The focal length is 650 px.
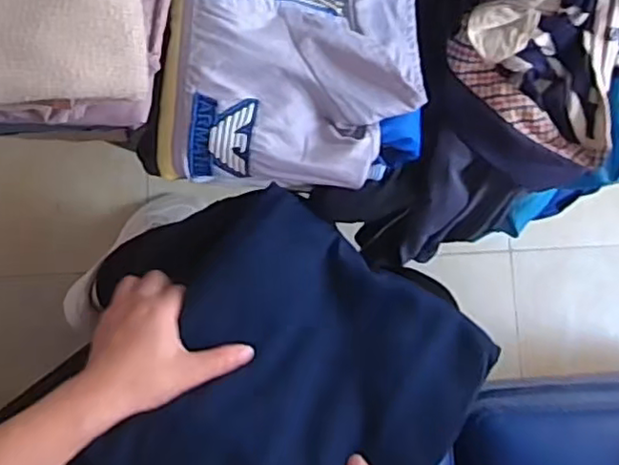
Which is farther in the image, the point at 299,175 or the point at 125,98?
the point at 299,175

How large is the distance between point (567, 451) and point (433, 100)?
0.365m

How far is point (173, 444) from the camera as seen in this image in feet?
1.604

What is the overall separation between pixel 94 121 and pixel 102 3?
95 mm

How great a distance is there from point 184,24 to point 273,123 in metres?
0.099

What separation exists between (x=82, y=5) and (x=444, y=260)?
82.8 cm

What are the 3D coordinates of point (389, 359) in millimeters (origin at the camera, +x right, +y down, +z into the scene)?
(61, 101, 539)

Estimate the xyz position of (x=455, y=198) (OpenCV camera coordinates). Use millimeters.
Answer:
(130, -33, 612)

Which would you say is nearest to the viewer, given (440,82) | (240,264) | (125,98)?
(125,98)

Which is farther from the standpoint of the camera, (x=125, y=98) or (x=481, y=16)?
(x=481, y=16)

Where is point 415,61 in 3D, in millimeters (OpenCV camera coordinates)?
(84, -142, 538)

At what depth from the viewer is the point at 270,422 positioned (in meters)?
0.505

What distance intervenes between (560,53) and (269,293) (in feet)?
1.071

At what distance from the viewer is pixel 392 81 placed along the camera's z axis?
48.0cm

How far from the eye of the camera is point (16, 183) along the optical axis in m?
1.004

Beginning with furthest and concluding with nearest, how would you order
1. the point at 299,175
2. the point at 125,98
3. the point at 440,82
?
the point at 440,82, the point at 299,175, the point at 125,98

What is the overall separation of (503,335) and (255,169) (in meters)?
0.777

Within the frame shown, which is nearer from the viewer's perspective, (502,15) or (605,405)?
(502,15)

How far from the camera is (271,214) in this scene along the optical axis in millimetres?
542

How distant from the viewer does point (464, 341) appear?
546 millimetres

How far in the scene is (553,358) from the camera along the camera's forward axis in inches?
45.00

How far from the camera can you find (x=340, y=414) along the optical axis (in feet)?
1.708

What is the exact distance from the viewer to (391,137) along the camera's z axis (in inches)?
20.32
